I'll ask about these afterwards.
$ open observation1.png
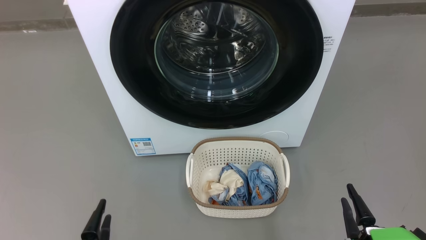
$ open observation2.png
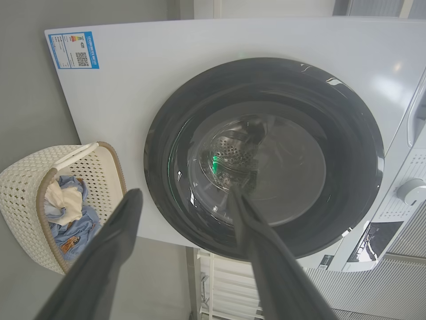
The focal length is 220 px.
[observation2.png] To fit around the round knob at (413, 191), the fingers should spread five centimetres.
